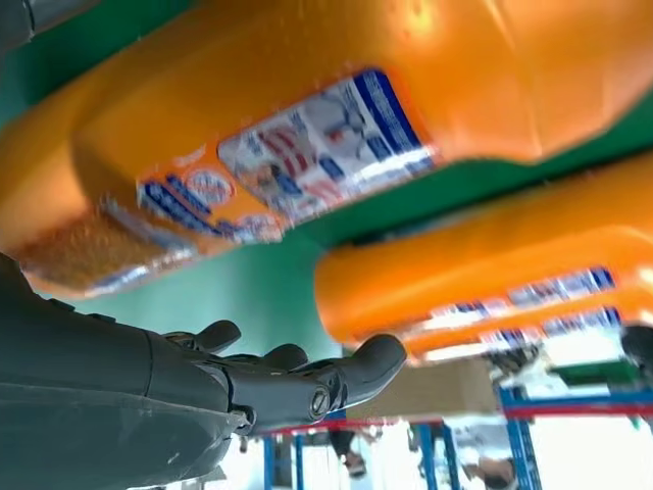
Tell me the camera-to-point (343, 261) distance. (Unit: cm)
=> The distance between the lens and point (343, 261) is 31.5 centimeters.
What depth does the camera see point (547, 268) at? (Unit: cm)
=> From where the picture was taken, point (547, 268) is about 24.2 centimeters away.
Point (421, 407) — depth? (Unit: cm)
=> Point (421, 407) sits 70.7 centimeters from the camera.
